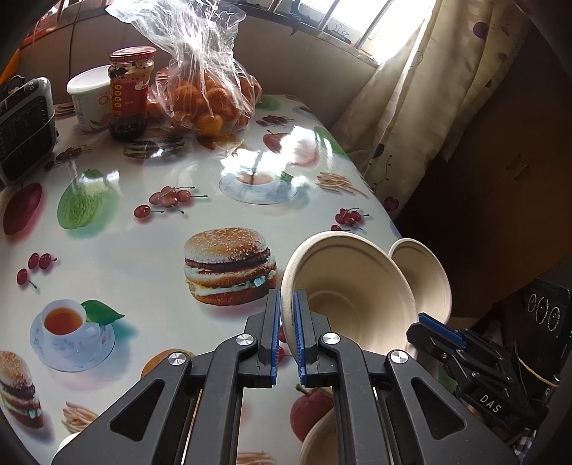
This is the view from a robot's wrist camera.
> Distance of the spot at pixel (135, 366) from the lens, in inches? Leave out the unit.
5.0
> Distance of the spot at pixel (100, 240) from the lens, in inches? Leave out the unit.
6.4
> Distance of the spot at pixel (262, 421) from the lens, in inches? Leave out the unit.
5.6
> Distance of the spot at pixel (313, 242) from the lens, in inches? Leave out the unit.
5.8
